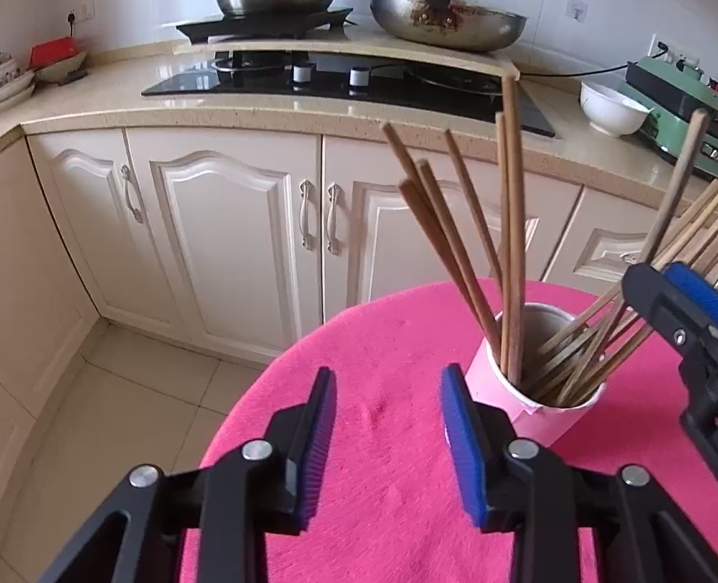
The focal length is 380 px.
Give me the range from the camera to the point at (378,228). Roughly 645 millimeters from the viewpoint.
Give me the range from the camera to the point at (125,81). Roughly 719 millimeters from the viewpoint.
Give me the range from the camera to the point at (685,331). Roughly 100 millimeters from the viewpoint.
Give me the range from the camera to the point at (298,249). Roughly 715 millimeters from the viewpoint.
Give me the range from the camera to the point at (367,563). Roughly 206 millimeters from the viewpoint.
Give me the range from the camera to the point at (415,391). Roughly 305 millimeters from the viewpoint.
